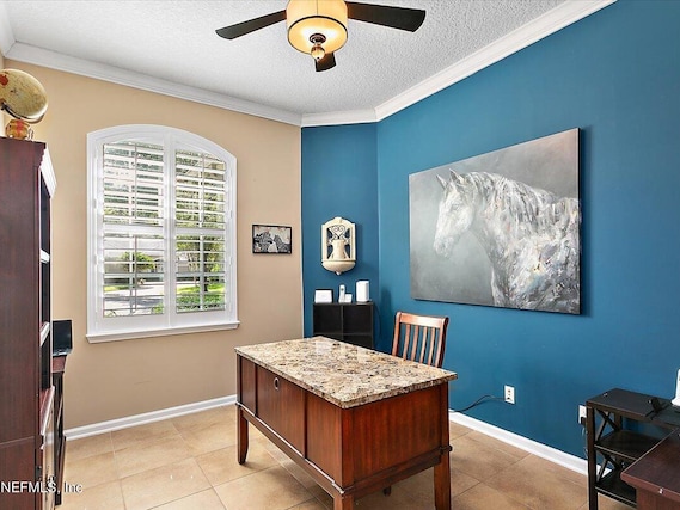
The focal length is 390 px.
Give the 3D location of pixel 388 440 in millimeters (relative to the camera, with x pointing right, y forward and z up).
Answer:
(214, 1706, -815)

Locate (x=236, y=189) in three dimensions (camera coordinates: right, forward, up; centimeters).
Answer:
(-103, 380, 65)

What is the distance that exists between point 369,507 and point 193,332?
86.0 inches

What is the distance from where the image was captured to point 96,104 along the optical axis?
3.15 m

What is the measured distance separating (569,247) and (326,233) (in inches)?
91.9

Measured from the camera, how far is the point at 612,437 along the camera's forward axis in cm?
210

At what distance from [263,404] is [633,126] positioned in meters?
2.65

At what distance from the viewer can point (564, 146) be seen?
98.6 inches

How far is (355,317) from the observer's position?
404 cm

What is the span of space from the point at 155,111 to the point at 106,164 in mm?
646

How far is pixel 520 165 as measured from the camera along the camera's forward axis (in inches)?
108

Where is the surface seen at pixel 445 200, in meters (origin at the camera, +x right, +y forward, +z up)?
(0.90, 3.34, 0.47)

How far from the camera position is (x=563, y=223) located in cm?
251

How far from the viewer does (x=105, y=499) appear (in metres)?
2.19

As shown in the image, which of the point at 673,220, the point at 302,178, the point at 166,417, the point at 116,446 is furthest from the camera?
the point at 302,178

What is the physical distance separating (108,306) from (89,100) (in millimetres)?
1683

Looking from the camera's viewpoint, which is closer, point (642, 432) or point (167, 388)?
point (642, 432)

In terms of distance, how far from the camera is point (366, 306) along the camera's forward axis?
12.9ft

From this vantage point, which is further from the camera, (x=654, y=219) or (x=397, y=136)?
(x=397, y=136)

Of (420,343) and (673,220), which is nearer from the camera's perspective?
(673,220)

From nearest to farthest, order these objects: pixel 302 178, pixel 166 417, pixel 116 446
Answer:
pixel 116 446 < pixel 166 417 < pixel 302 178

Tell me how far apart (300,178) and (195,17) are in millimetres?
1941

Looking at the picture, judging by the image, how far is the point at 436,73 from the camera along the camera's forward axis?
337cm
